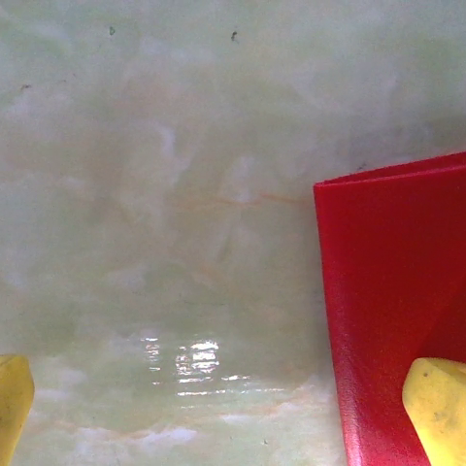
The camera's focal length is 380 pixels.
horizontal and vertical fingertip correction for the holder @ [410, 291] = right by 1.7 inches and up by 0.8 inches
the holder @ [410, 291] depth estimate = 3.4 inches
